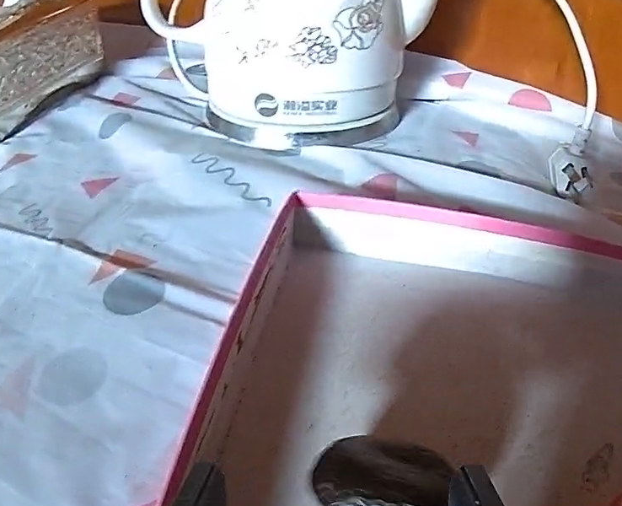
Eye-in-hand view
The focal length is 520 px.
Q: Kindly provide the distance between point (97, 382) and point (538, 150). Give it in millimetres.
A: ~358 mm
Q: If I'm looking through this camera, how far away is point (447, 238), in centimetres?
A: It's 24 cm away.
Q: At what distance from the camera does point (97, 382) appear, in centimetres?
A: Close to 19 cm.
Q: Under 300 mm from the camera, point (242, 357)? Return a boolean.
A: true
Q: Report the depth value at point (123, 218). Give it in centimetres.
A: I'd estimate 28 cm.
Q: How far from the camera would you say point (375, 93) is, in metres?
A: 0.36 m from the camera.
